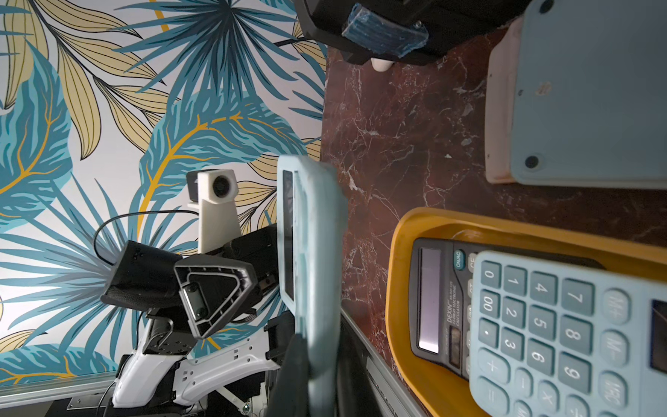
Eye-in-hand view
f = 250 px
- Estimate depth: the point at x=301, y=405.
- Roughly 63 millimetres.
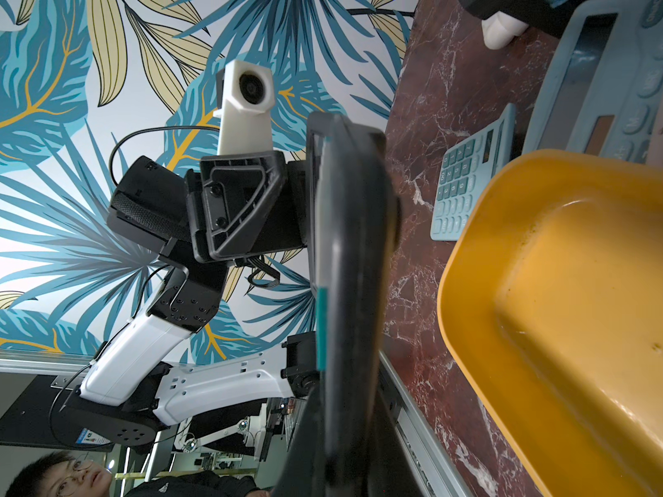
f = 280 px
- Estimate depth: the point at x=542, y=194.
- Roughly 218 millimetres.
